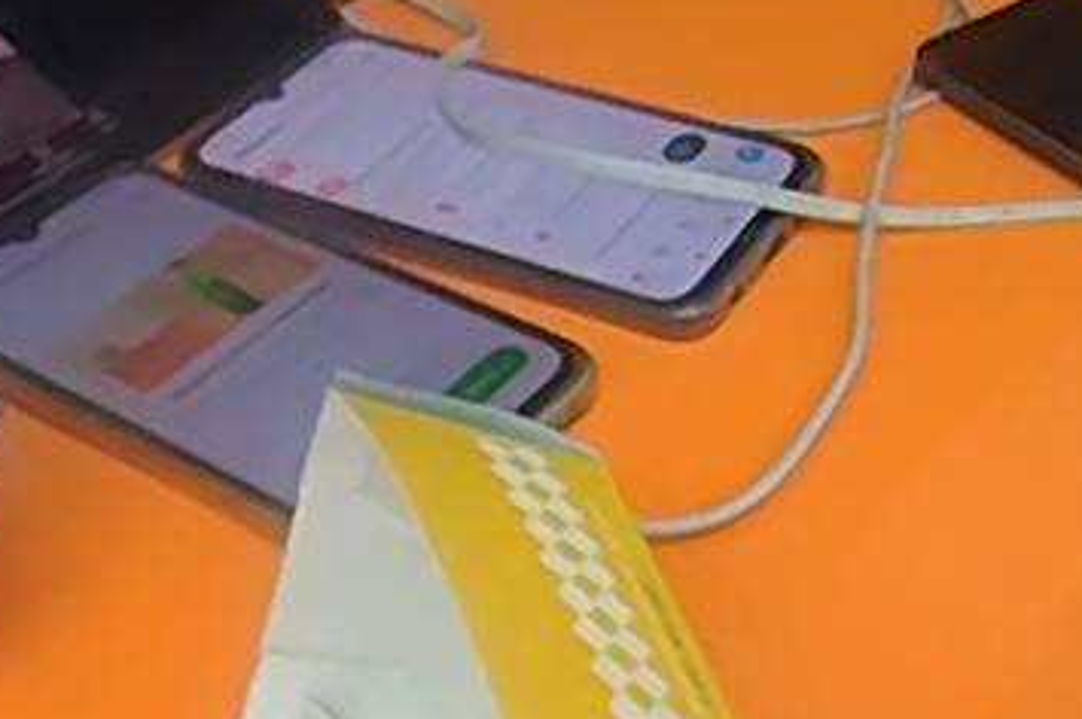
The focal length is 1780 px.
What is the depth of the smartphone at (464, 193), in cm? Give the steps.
Opposite edges: (218, 122), (760, 268)
Real span across the view: about 15.8 cm
Apparent span = sqrt((760 - 218)^2 + (268 - 122)^2) = 561 px
Depth = focal length * real span / apparent span = 1780 * 15.8 / 561 = 50.1 cm
